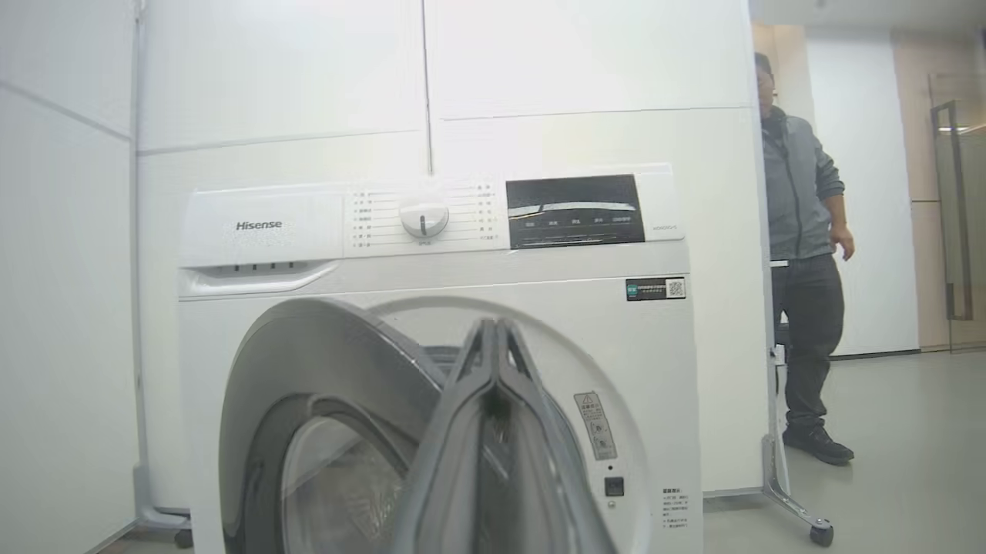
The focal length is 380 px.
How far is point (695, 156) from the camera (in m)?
1.027
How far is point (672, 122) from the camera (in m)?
1.022
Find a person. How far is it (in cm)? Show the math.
Location: (801, 231)
Opposite edges: (802, 118), (826, 462)
Span in the image = √((826 − 802)² + (462 − 118)²) = 345 px
Real span ≈ 123.7 cm
Depth = focal length × real span / span in the image = 380 × 123.7 / 345 = 136.2 cm
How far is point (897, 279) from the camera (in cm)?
261.3
